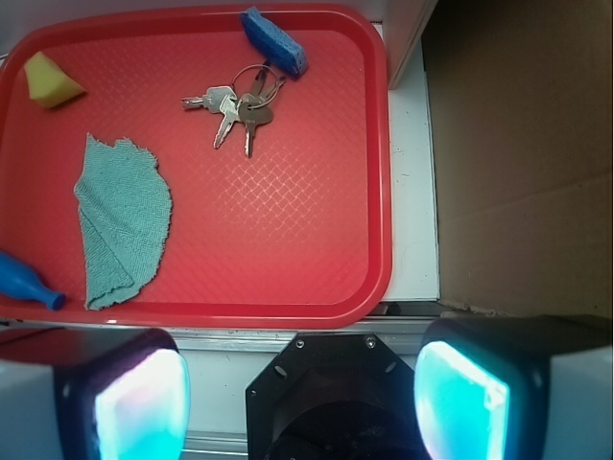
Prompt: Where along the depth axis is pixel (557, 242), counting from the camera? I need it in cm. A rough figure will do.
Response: 15 centimetres

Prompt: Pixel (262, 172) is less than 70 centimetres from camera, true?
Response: Yes

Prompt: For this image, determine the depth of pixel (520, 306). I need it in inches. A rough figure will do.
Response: 7 inches

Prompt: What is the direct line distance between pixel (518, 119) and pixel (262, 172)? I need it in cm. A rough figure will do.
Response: 20 centimetres

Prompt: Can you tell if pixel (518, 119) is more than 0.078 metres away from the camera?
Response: Yes

